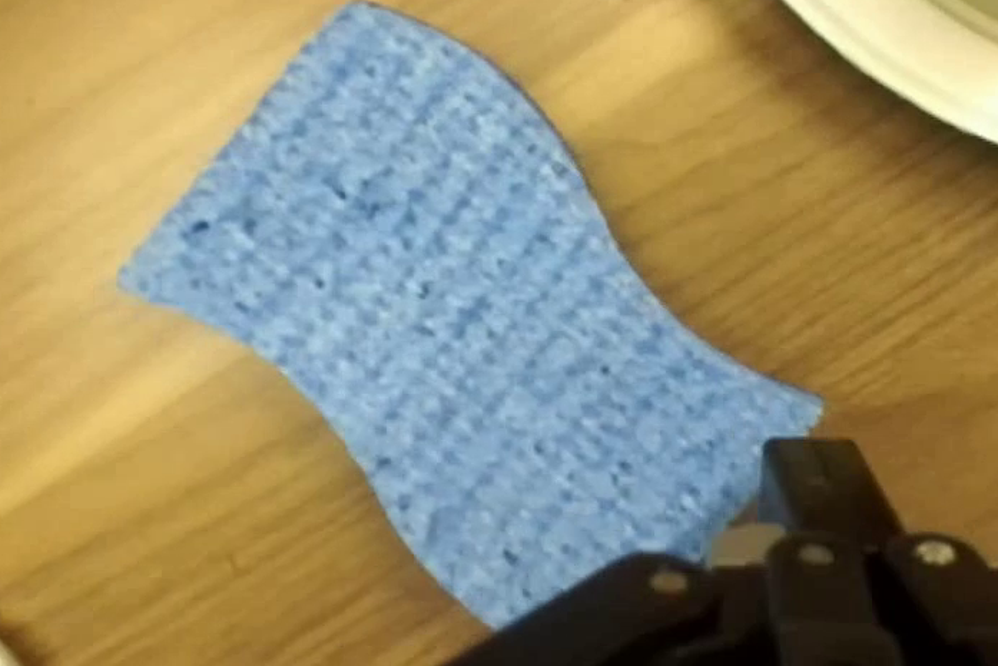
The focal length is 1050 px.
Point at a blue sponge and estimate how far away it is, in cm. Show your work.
Position in the image: (387, 242)
Edge pixels: (355, 459), (593, 203)
Size in pixels = sqrt((593 - 355)^2 + (459 - 203)^2) = 350 px
Actual size: about 6.2 cm
Depth = focal length * actual size / size in pixels = 1050 * 6.2 / 350 = 18.6 cm
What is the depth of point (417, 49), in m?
0.186
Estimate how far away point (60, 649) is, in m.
0.200
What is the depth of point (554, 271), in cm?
18.9
